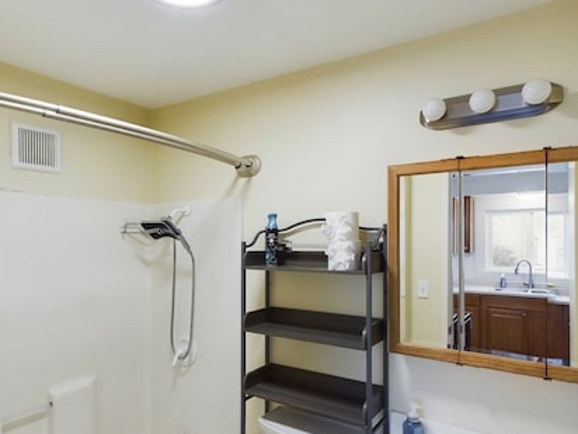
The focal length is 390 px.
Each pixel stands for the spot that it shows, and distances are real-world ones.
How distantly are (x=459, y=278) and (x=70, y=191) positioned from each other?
1971 mm

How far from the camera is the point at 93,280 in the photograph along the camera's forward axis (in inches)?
83.7

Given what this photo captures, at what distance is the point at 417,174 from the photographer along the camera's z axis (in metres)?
1.62

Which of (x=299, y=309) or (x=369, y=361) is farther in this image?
(x=299, y=309)

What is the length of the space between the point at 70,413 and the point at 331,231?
1.68 metres

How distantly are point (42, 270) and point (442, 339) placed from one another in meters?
1.91

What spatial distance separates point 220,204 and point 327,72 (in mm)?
879

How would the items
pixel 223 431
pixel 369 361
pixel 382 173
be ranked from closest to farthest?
pixel 369 361
pixel 382 173
pixel 223 431

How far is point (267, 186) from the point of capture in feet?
6.66

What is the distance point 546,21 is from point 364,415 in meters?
1.59

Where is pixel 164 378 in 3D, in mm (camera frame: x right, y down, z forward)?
(-784, 1020, 2324)

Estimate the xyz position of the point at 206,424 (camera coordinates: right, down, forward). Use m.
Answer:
(-0.47, 1.20, 2.11)

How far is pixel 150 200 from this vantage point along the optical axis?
251 centimetres

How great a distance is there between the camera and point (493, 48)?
156cm

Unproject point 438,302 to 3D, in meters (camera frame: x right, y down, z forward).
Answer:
(0.59, 0.35, 1.55)

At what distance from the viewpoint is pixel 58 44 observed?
67.1 inches

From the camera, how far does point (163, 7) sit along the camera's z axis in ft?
4.78

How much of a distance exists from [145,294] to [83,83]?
1.26 metres

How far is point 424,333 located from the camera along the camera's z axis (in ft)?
5.10

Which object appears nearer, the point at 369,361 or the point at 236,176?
the point at 369,361

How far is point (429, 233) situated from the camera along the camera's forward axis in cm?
159

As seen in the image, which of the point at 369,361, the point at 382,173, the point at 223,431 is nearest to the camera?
the point at 369,361

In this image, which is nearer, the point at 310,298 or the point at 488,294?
the point at 488,294
